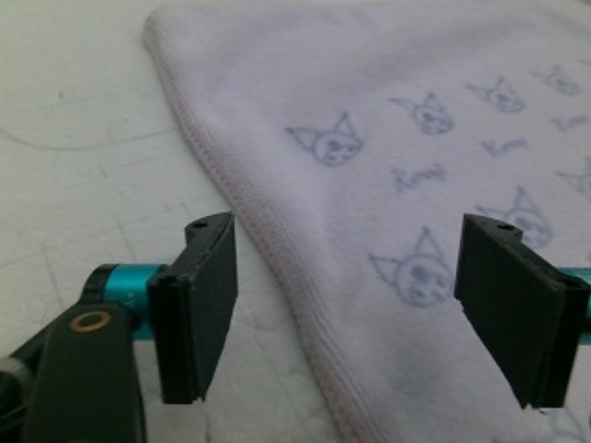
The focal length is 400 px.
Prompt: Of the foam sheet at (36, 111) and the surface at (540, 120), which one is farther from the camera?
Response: The surface at (540, 120) sits farther back.

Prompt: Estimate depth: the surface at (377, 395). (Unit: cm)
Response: Roughly 10.6 cm from the viewpoint.

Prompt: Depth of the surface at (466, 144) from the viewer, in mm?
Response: Depth: 176 mm.

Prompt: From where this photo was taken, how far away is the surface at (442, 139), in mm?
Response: Looks like 175 mm.

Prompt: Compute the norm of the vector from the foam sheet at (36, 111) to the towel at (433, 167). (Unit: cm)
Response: That's roughly 14.7 cm.

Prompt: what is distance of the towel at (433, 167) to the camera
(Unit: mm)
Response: About 163 mm from the camera.

